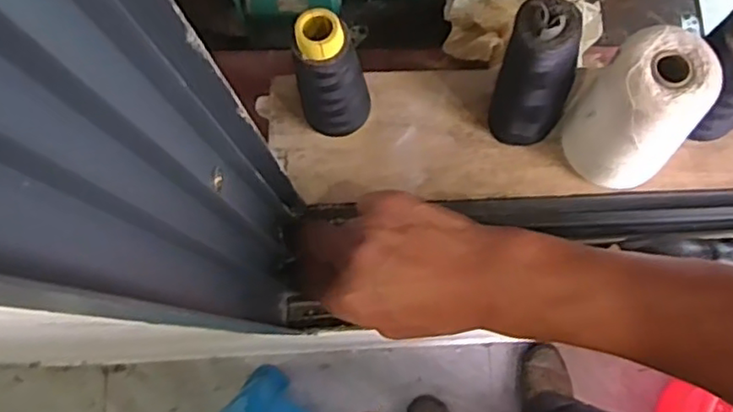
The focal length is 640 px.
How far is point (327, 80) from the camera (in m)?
0.393
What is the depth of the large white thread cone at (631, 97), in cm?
40.6
